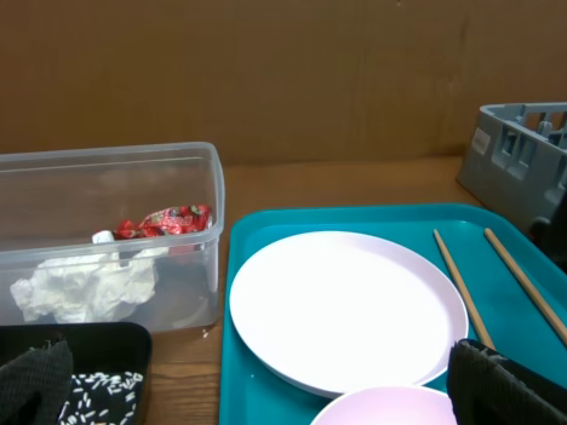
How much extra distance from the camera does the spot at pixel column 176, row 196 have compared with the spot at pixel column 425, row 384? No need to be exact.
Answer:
15 cm.
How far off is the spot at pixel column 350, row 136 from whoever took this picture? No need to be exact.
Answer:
61 cm.
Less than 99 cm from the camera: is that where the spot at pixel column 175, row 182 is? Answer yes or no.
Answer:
Yes.
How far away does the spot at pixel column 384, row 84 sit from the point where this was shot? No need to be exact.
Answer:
58 cm.
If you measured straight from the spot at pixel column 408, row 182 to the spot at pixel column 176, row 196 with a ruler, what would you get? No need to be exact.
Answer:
33 cm.
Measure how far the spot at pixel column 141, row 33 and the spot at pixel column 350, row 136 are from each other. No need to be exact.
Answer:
33 cm.
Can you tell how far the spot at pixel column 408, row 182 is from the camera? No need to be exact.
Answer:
57 cm.
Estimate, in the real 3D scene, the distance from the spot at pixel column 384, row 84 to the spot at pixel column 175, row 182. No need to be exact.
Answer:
34 cm.
